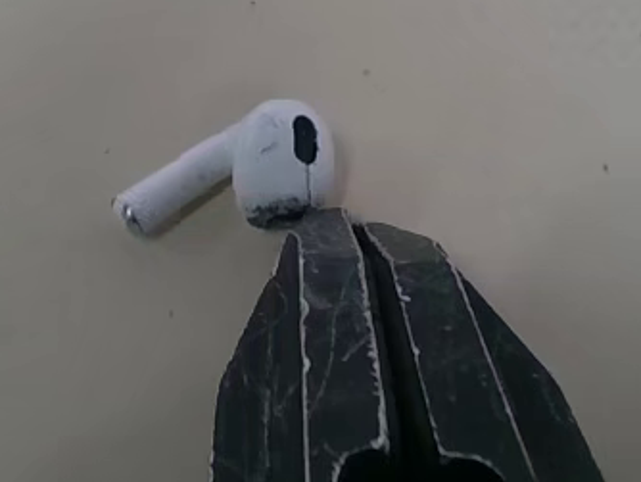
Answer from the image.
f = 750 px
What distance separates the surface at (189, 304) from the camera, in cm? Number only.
9.6
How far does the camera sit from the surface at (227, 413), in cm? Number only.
6.9
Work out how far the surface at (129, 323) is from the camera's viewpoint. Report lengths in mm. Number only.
95
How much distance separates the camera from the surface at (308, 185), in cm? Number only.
9.6
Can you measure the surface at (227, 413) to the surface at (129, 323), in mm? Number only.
30
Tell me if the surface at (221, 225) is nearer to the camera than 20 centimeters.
yep
